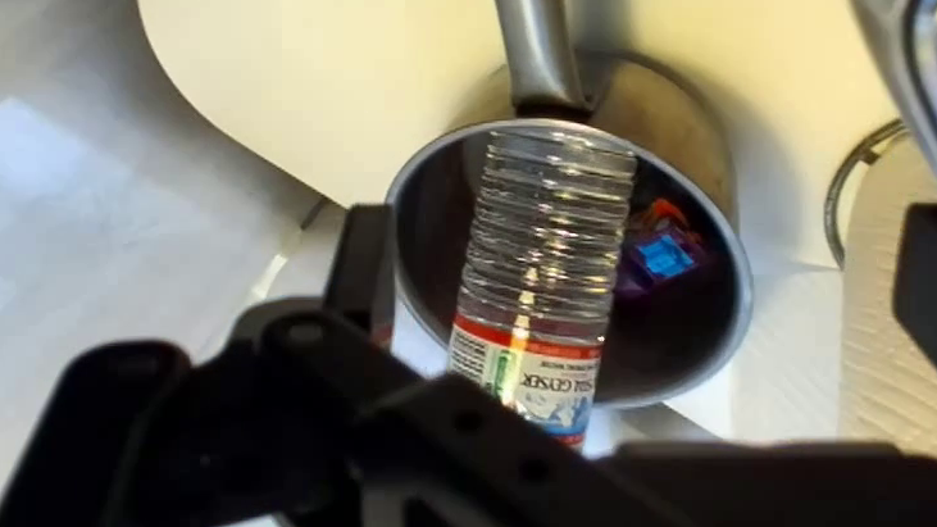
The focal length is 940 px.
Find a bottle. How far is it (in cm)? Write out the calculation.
Location: (554, 189)
Endpoints: (464, 267), (612, 294)
Size in pixels = √((612 - 464)² + (294 - 267)²) = 150 px
Physical size ≈ 6.1 cm
Depth = focal length × physical size / size in pixels = 940 × 6.1 / 150 = 38.2 cm
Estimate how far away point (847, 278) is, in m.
0.373
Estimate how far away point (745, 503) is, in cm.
8.9
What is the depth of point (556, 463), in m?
0.086
